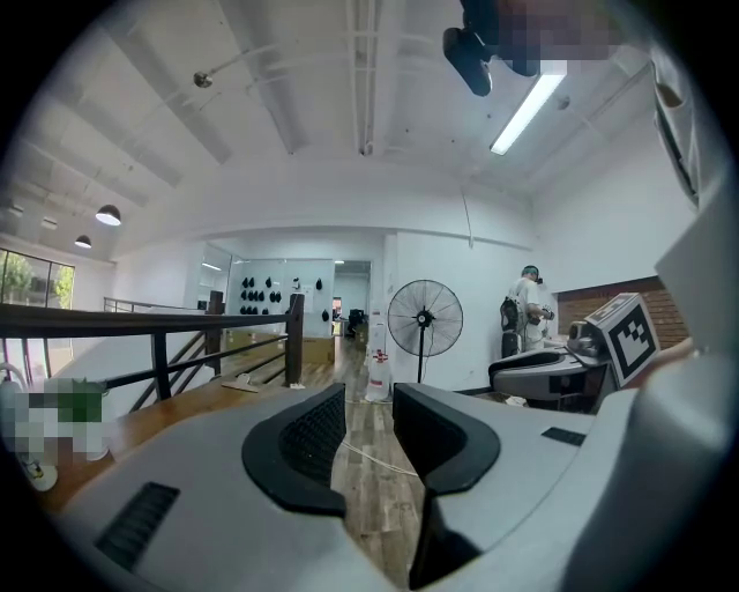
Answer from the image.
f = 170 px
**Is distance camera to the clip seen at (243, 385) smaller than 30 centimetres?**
No.

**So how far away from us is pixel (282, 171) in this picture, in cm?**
222.4 centimetres.

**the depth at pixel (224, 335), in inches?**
136.3 inches.

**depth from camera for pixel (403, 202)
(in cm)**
223.5 centimetres.

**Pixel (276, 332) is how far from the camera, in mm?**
3756 millimetres.

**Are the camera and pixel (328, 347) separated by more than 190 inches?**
No.

